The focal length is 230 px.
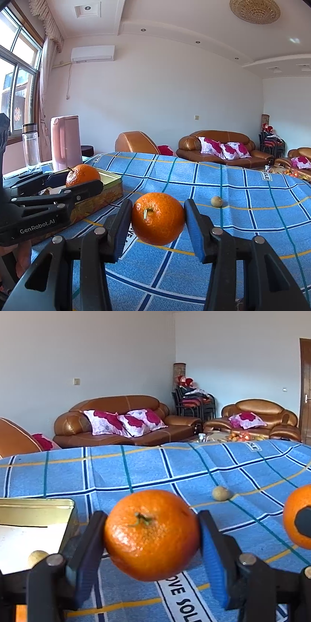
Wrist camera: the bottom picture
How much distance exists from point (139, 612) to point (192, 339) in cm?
494.1

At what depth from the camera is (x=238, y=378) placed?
391.6cm

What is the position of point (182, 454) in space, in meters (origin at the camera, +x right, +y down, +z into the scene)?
(0.056, -0.025, 0.464)

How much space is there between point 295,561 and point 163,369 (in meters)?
4.476

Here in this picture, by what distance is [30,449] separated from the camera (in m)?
1.125

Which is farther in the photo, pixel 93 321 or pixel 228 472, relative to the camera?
pixel 93 321

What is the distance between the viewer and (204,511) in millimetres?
115

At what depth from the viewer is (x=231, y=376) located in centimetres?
398.3

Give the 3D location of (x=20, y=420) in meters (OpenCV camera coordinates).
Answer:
(-1.526, -0.507, 2.200)

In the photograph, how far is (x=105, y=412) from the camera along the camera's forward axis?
2584 millimetres

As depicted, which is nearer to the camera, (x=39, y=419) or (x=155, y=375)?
(x=39, y=419)

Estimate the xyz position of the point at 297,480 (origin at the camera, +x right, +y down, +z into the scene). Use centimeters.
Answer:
(30.0, 3.3, 41.1)

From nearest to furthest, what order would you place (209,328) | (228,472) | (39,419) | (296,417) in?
(228,472)
(39,419)
(296,417)
(209,328)

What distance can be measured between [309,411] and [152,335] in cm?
328.1

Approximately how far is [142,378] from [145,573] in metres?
4.019

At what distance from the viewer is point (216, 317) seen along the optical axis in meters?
3.764

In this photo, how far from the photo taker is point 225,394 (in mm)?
4142

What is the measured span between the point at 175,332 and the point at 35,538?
5.095 meters

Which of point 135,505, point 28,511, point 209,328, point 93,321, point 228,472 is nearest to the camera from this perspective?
point 135,505

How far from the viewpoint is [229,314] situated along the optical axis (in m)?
3.605

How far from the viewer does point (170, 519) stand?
0.322 ft

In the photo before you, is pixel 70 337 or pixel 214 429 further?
pixel 214 429

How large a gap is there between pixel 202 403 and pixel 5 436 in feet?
11.230
